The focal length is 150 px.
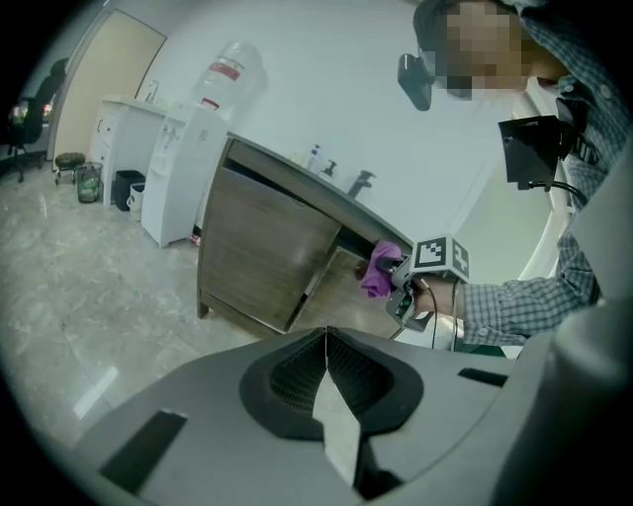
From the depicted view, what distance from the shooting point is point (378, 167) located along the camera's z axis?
725mm

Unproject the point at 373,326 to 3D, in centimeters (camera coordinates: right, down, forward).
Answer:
(17.4, 25.0, 46.7)

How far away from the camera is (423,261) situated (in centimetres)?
21.0

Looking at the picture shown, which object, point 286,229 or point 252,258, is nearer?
point 286,229

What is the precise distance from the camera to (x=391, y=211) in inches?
31.50

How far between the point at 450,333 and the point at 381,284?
5.099ft

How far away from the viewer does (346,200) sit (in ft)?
1.15

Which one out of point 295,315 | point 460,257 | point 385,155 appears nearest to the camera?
point 460,257

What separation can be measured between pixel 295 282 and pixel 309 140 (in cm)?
75.2

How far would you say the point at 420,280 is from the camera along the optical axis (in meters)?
0.21

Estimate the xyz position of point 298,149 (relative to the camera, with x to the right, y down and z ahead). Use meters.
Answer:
(-0.133, -0.577, 0.726)

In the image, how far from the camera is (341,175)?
0.76 metres

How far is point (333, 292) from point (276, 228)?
23.6 cm

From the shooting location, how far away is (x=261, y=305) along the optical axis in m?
0.50

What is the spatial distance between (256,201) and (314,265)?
239 mm

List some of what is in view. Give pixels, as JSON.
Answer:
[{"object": "water bottle label", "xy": [227, 72]}]

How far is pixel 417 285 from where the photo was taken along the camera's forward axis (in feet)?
0.73

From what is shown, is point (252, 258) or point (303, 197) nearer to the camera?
point (303, 197)
